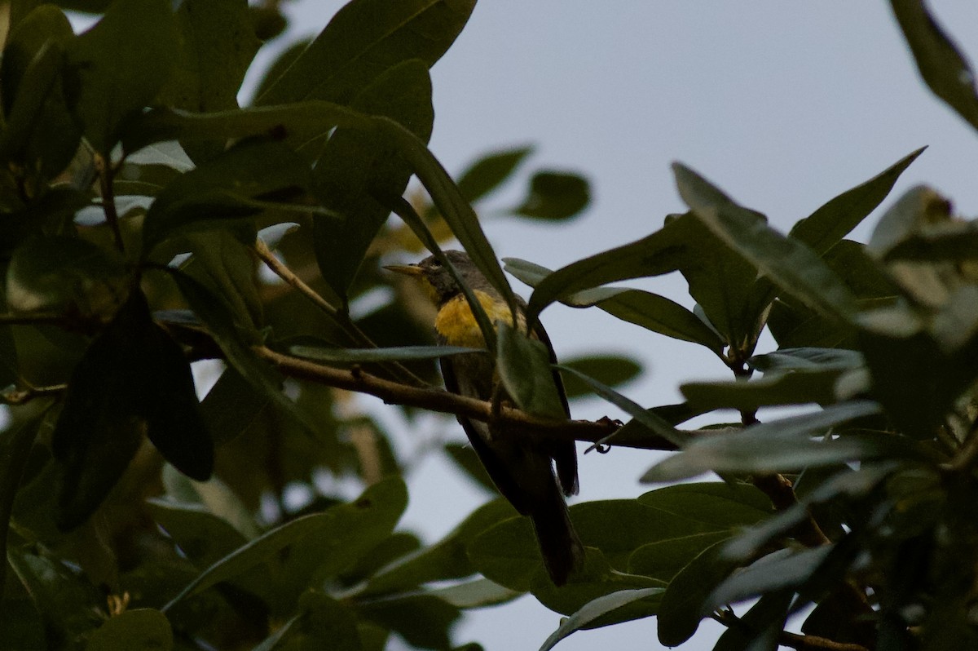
Give an estimate of the overall length of the pointed leaf at x=768, y=250. Report lengths in m.
approx. 0.074 m
What is the depth value of the green leaf at x=782, y=445? Report lengths in m.
approx. 0.512 m
Distance from camera: which is greater, the pointed leaf at x=768, y=250 or the tree branch at x=454, y=402?
the tree branch
Give me the longest visible dimension of the green leaf at x=782, y=445. Report lengths in m.
approx. 0.083 m
What gripper opening do I need for the tree branch at x=454, y=402? Report lengths in m.
approx. 0.007 m
